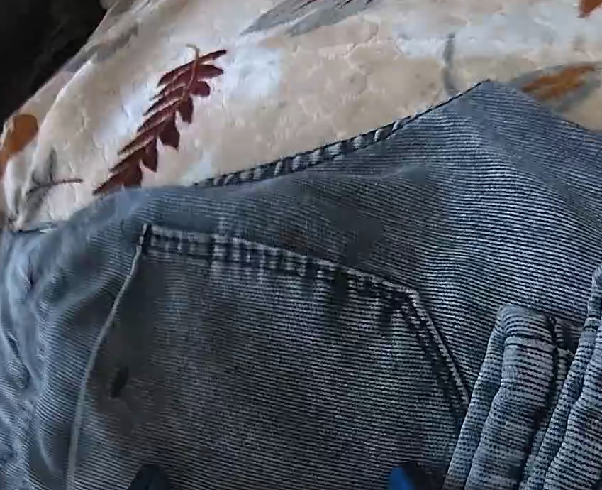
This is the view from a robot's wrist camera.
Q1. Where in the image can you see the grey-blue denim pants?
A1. (339,353)

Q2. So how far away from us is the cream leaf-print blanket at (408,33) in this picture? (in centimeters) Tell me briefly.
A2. The depth is 19.5 cm.

